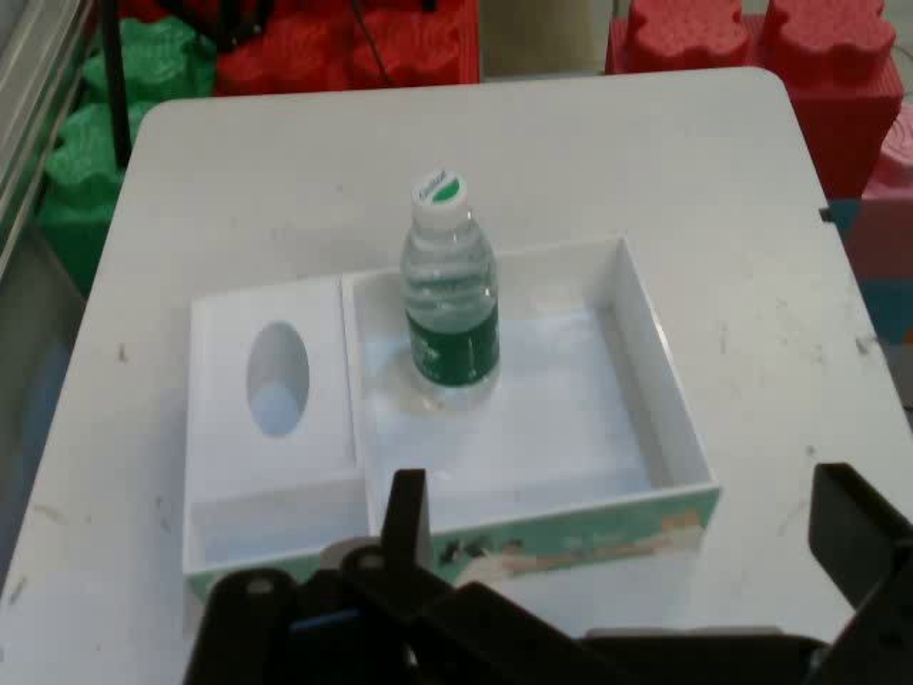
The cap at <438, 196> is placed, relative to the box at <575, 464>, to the left in this shot.
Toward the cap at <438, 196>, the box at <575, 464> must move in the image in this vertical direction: up.
